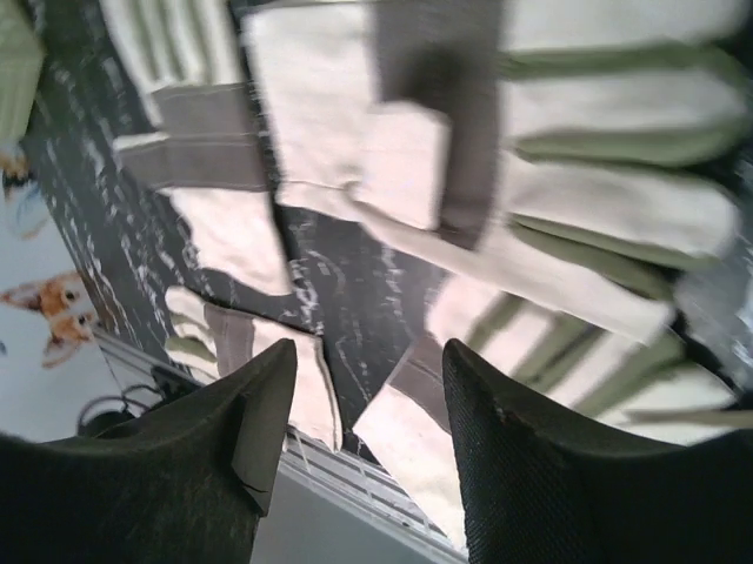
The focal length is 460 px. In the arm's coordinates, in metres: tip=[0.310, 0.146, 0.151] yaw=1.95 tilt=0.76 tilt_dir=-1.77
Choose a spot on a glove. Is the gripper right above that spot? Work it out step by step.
Glove: pixel (177, 44)
Spot straight below the gripper: (510, 246)
Offset right in the picture ≈ -0.261 m
Offset up in the picture ≈ 0.090 m
Picture right, in the arm's axes = (cos(yaw), sin(yaw)) = (cos(1.95), sin(1.95)) = (-0.370, 0.929)
Picture up, in the arm's axes = (-sin(yaw), cos(yaw)) = (-0.929, -0.370)
Move = offset right · picture right + offset up · picture up = -0.261 · (-0.370, 0.929) + 0.090 · (-0.929, -0.370) = (0.013, -0.276) m
Target = tip + move = (0.310, 0.146) + (0.013, -0.276) = (0.323, -0.130) m
Distance to move = √(0.013² + (-0.276)²) = 0.276 m
Lined up (within 0.02 m)? 0.276 ≥ 0.02, so no
